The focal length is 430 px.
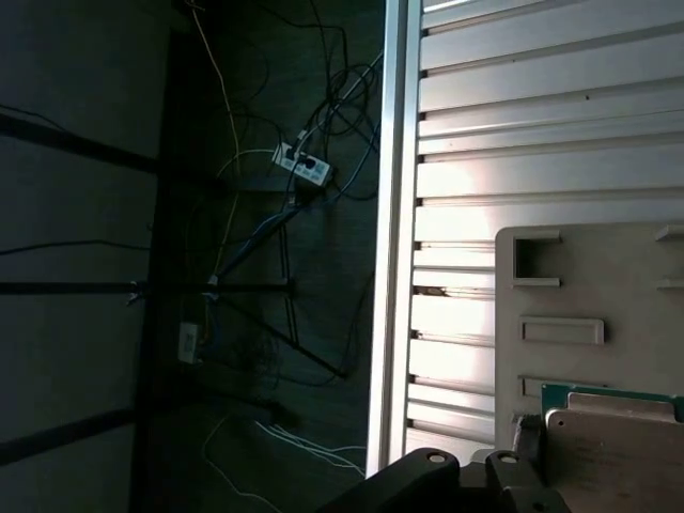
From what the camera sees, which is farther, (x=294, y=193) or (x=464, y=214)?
(x=294, y=193)

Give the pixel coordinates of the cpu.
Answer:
(615, 442)

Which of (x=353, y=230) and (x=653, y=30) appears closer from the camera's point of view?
(x=653, y=30)

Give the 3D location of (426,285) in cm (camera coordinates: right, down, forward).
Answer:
(7.1, 1.9, 35.2)

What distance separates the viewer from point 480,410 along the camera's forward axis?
1.119 feet

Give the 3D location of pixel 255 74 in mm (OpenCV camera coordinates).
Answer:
(-311, -691, 1546)

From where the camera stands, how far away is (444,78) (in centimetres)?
35.5

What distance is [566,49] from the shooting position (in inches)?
13.05

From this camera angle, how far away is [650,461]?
4.93 inches

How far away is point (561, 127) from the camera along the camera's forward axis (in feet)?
1.082

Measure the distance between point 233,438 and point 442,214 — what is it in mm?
1440

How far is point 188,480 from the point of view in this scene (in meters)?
1.659

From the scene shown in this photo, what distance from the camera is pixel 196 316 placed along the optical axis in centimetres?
168.5

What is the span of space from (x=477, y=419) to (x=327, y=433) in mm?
1161

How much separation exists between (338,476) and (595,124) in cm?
138.0

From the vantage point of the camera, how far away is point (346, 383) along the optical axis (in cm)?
138.9

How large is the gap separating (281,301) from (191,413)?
0.637 m
